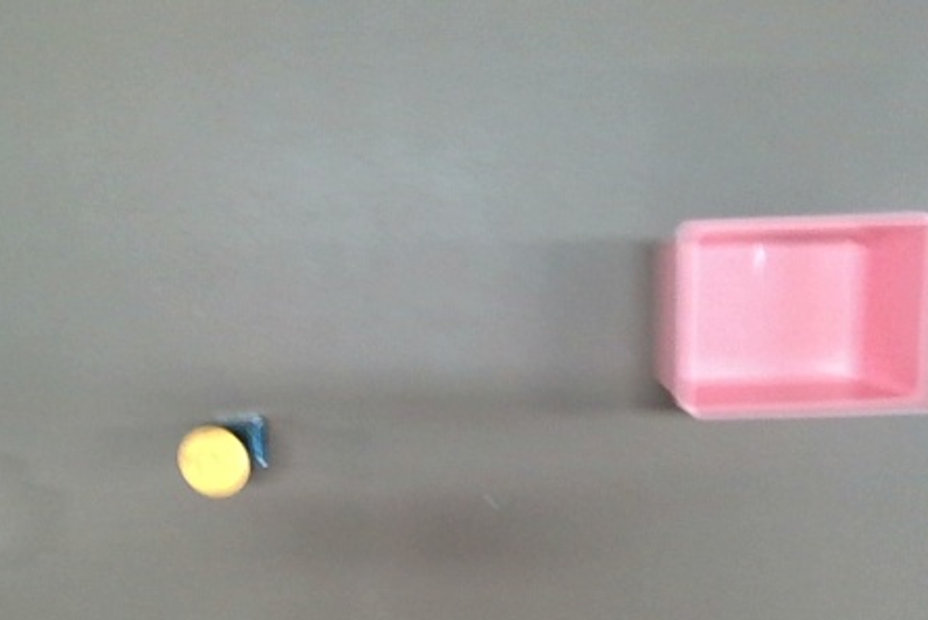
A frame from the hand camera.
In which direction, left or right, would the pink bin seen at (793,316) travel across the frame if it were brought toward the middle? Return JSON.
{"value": "left"}

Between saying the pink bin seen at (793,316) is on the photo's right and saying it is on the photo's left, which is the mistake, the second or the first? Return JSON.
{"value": "the second"}

